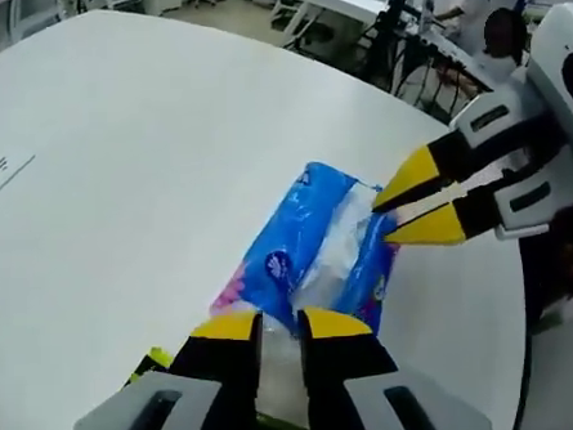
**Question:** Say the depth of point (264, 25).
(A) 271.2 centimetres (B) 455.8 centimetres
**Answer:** (A) 271.2 centimetres

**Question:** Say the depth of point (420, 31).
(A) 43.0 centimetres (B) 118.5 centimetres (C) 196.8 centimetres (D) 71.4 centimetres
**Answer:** (A) 43.0 centimetres

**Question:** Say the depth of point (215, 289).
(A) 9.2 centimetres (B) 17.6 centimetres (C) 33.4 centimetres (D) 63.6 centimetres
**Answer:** (B) 17.6 centimetres

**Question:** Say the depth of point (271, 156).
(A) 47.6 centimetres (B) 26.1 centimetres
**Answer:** (B) 26.1 centimetres

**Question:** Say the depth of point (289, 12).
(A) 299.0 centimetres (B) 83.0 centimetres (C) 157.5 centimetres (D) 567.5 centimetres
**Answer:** (C) 157.5 centimetres

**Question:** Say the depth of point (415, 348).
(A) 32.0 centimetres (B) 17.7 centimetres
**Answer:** (B) 17.7 centimetres

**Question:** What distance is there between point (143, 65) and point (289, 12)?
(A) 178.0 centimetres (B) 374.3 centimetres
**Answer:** (A) 178.0 centimetres

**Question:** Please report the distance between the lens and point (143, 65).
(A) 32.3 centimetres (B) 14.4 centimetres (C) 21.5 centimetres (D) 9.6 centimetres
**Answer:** (A) 32.3 centimetres

